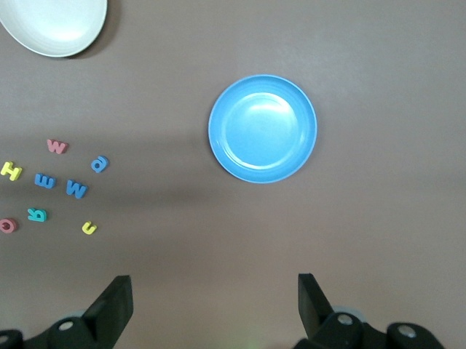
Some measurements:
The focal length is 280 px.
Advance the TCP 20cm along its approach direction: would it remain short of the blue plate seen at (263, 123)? yes
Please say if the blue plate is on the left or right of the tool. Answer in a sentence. Pretty sure it's right.
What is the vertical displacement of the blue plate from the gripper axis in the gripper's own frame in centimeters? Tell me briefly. 11.5cm up in the tool frame.
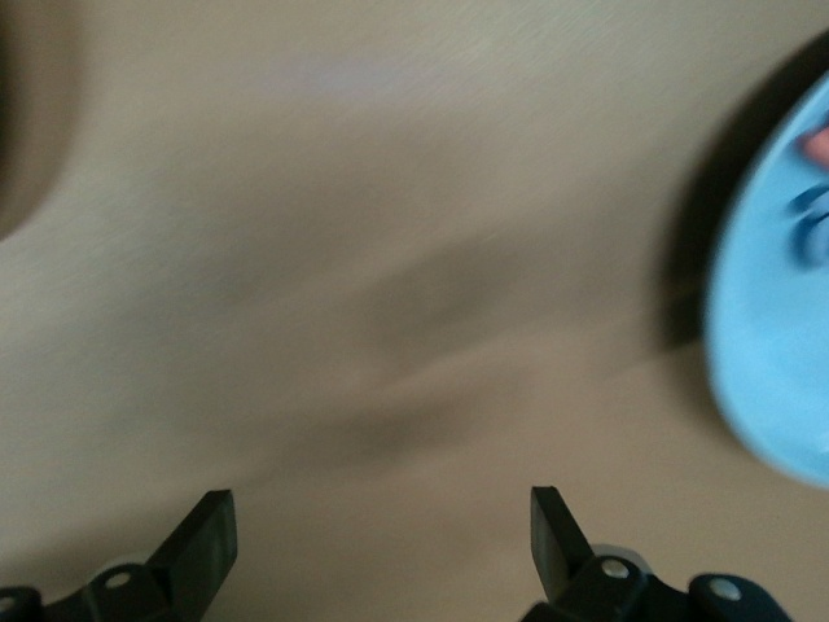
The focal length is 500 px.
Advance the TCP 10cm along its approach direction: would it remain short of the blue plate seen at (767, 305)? no
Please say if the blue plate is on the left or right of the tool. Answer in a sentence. Pretty sure it's right.
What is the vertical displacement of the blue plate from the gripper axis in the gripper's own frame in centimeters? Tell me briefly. 5.8cm up in the tool frame.
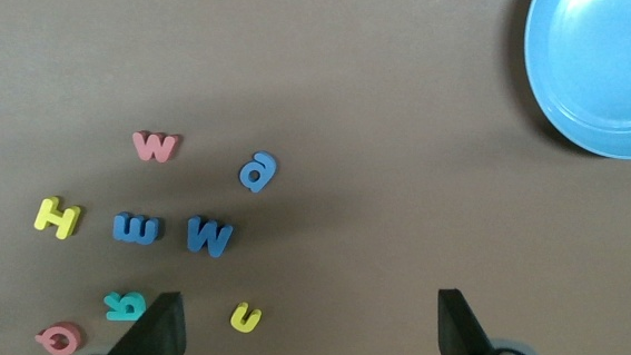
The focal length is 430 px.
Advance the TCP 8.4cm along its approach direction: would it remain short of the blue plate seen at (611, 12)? yes
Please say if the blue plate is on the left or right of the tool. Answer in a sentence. Pretty sure it's right.
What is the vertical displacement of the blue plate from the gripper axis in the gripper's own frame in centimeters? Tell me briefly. 14.0cm up in the tool frame.
